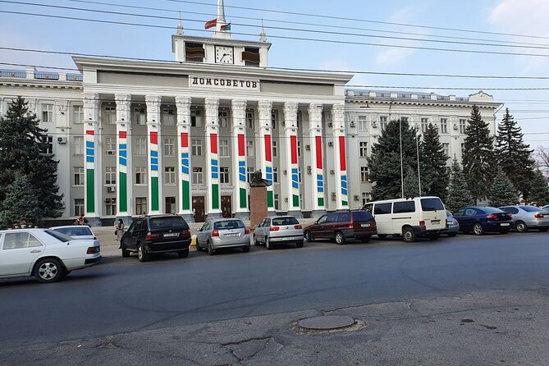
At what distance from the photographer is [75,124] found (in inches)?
1815

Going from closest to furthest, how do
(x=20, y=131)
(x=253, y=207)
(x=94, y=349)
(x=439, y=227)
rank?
(x=94, y=349)
(x=439, y=227)
(x=253, y=207)
(x=20, y=131)

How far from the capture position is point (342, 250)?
17.6 m

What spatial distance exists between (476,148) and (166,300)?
175 ft

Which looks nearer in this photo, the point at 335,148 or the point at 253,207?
the point at 253,207

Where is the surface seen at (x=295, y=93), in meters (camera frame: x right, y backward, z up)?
(2.59, -50.84, 10.81)

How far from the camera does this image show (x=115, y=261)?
1777 centimetres

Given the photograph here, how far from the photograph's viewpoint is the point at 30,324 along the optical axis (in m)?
6.86

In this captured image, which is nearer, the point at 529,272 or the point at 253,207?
the point at 529,272

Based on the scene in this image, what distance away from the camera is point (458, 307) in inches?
276

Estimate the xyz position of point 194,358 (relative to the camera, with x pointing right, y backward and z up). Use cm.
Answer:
(-95, -499, -209)

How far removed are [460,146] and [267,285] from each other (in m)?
58.4

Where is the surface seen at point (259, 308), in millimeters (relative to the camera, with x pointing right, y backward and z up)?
(-259, -7344, -2208)

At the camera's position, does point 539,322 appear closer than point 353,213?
Yes

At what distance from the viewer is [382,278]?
9.97 meters

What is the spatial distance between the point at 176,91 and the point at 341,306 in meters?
42.5

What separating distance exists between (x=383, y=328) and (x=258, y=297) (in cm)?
307

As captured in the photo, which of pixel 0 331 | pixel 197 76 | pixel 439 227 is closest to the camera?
pixel 0 331

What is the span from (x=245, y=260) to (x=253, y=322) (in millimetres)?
8994

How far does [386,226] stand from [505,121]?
1697 inches

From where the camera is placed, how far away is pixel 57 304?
329 inches

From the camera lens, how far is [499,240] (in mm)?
19328

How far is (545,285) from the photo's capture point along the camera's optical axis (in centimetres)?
867
